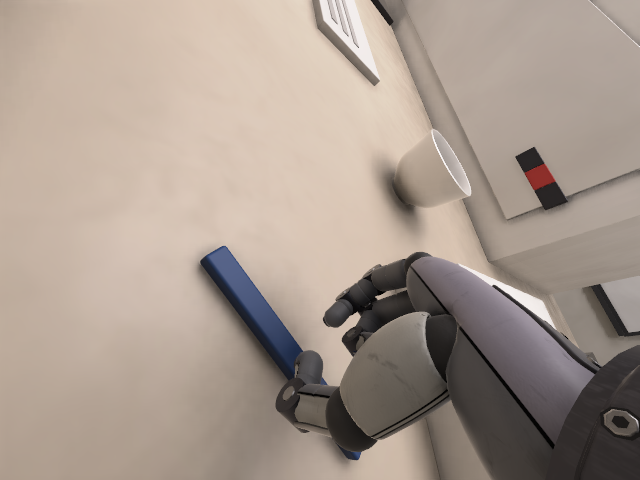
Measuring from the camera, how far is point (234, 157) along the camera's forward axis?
0.647ft

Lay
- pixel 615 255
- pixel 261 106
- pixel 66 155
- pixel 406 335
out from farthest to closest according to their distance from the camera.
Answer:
1. pixel 615 255
2. pixel 261 106
3. pixel 66 155
4. pixel 406 335

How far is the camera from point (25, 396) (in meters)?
0.09

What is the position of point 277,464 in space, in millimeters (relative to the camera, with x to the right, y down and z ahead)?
(-22, 114, 135)

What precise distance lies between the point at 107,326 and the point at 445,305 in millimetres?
130

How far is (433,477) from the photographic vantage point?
0.21 metres

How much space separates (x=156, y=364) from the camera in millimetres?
117

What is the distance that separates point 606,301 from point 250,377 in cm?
363.6

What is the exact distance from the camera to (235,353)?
0.14 metres

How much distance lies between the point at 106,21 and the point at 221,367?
221 millimetres

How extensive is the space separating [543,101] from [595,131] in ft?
0.44

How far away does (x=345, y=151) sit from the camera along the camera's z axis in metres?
0.33

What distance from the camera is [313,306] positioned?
0.19 meters

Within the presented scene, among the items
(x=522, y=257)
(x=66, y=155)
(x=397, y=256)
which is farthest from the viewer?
(x=522, y=257)

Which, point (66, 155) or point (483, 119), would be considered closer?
point (66, 155)

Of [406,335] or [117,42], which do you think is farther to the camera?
[117,42]

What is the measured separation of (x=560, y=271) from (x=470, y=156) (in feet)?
1.49

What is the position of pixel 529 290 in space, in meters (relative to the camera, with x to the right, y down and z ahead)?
(0.701, 0.169, 0.891)

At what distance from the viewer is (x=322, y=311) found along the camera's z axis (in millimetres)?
198

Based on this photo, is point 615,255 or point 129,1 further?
point 615,255

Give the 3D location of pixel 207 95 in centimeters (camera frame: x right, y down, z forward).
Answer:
(-8.6, -11.0, 20.3)

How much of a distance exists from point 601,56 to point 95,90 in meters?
0.88

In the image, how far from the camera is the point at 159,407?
112 millimetres
